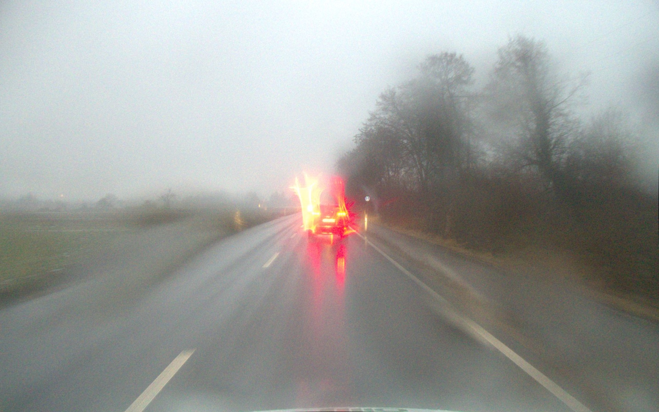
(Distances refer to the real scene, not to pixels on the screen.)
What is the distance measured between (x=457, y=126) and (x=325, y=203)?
2525 centimetres

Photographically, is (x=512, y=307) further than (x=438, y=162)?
No

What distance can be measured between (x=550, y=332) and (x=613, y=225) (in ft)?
21.8

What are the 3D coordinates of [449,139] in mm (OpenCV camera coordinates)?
(9454, -4963, 45644)

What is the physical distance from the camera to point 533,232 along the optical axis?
20362 mm

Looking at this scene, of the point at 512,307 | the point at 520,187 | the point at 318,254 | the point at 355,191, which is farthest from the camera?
the point at 355,191

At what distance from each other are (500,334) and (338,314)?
7.23ft

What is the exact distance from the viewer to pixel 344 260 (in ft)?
75.4

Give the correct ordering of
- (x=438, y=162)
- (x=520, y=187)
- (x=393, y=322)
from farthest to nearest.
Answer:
(x=438, y=162) > (x=520, y=187) > (x=393, y=322)

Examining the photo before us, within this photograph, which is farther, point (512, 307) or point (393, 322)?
point (512, 307)

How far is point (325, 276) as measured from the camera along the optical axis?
22797 millimetres

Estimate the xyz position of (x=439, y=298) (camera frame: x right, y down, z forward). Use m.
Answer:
(1.79, 1.56, 9.52)

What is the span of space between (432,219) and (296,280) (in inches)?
964

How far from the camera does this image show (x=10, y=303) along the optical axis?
386 inches

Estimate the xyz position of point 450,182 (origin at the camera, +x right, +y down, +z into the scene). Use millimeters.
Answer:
(9773, -1614, 47027)

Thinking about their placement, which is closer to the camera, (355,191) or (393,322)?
(393,322)

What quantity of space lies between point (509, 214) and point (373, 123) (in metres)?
38.5

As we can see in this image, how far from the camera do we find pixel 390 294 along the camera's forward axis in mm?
9444

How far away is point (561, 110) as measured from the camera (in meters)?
32.5

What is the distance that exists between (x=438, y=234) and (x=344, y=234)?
1049cm

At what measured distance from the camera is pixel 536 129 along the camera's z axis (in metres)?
32.8

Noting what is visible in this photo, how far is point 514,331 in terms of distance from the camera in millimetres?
7425

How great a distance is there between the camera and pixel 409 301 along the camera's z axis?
886 cm
